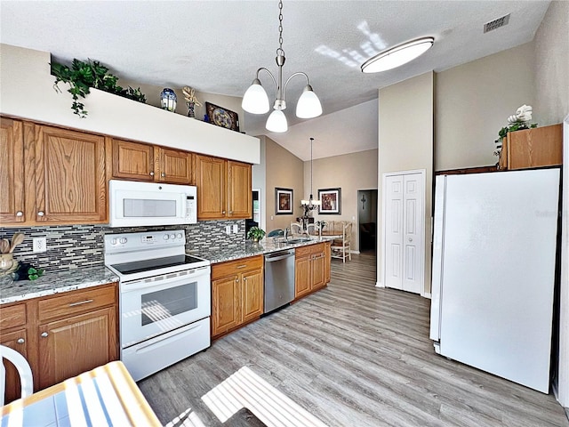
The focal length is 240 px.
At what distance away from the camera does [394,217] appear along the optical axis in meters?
4.29

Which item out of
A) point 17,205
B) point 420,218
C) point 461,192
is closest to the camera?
point 17,205

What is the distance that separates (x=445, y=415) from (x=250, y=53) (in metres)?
3.62

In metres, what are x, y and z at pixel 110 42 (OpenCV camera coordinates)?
(-1.53, -1.51, 2.12)

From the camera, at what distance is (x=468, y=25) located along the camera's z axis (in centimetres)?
265

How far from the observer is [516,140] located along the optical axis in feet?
6.82

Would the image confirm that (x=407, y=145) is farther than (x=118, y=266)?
Yes

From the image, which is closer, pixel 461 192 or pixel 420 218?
pixel 461 192

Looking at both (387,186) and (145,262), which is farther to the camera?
(387,186)

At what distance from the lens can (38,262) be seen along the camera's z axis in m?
2.00

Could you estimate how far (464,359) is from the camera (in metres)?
2.20

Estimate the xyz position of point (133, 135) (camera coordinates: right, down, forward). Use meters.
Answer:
(-1.43, -0.74, 2.29)

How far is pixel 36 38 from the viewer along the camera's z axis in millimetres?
1868

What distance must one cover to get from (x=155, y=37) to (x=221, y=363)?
120 inches

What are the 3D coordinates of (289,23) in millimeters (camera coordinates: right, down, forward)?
(46, -1793, 2271)

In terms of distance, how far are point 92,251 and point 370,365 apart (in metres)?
2.82

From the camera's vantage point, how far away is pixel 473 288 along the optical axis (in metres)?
2.15

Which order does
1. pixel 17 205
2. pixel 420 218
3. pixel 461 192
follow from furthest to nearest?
pixel 420 218
pixel 461 192
pixel 17 205

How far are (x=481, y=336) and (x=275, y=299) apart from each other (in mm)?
2182

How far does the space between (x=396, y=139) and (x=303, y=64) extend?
2166 mm

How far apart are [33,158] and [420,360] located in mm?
3714

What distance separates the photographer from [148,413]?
791 millimetres

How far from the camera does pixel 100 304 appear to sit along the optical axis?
1851 millimetres
